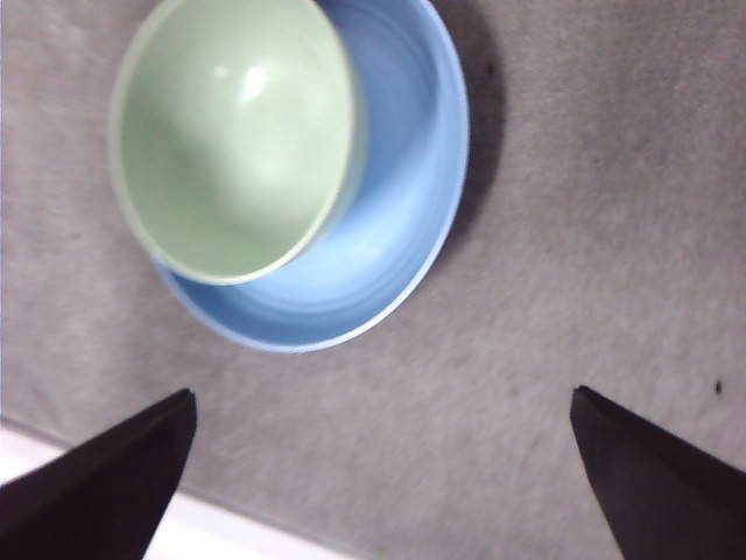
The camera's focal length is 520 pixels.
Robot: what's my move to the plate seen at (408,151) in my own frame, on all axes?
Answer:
1.2 cm right, then 3.7 cm up, then 15.8 cm forward
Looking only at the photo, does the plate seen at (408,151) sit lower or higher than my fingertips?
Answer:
higher
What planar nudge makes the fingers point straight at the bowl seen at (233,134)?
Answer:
8.5 cm left, then 4.0 cm up
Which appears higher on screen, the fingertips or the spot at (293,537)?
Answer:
the fingertips
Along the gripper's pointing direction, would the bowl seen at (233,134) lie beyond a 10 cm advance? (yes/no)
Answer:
yes
